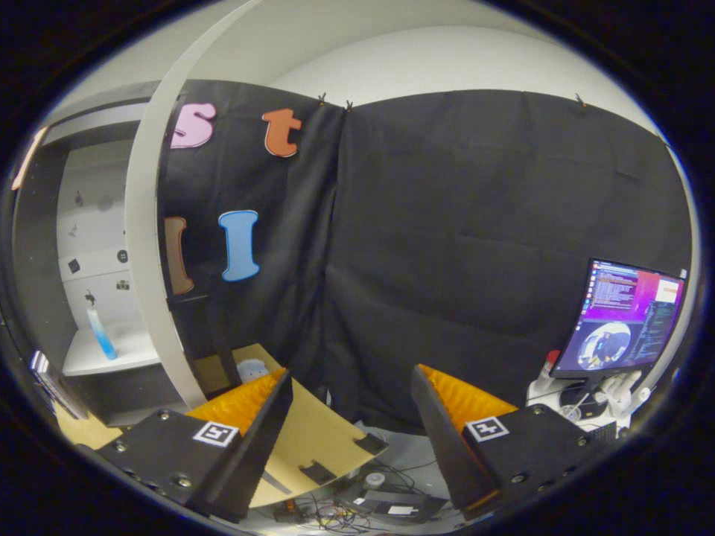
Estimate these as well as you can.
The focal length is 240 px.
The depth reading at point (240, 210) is 0.836 m.
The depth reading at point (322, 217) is 1.067 m.
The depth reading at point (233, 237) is 0.851 m.
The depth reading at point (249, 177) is 0.811 m.
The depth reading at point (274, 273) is 0.990 m.
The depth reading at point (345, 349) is 1.178 m.
